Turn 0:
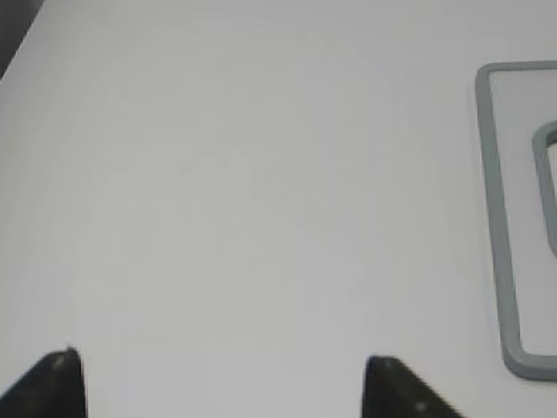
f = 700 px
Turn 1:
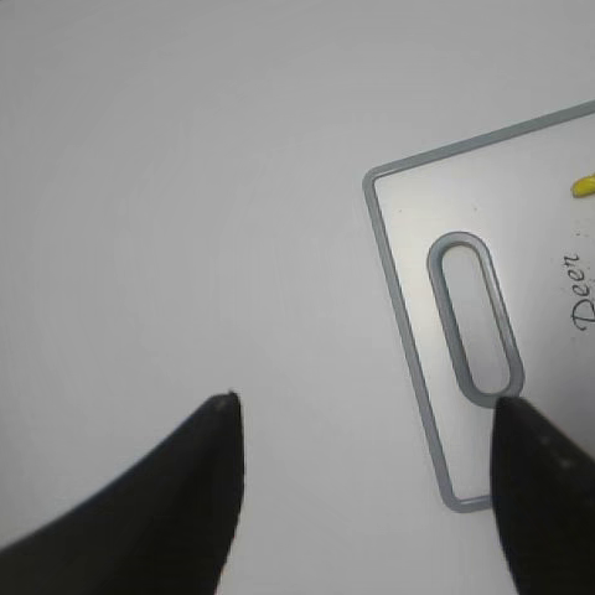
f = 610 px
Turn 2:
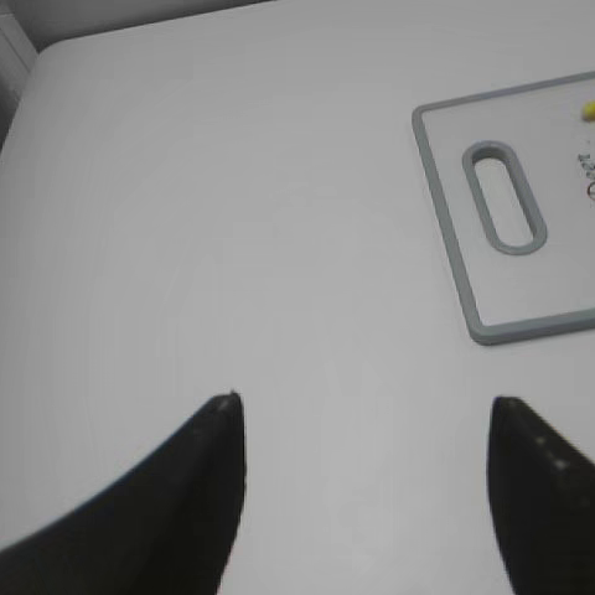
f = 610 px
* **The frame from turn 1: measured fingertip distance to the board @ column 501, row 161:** 29.6 cm
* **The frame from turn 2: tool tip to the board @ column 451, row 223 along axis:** 31.1 cm
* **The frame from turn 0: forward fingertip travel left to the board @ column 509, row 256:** 24.2 cm
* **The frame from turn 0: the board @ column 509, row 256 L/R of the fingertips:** Right
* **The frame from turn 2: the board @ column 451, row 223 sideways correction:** Right by 6.4 cm
